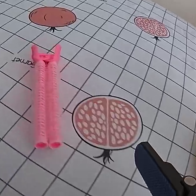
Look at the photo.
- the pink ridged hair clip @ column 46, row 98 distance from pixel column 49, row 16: 6.4 in
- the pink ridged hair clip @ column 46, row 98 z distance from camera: 5.8 in
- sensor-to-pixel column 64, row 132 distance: 6.2 in
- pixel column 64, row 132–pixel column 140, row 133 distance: 3.0 in
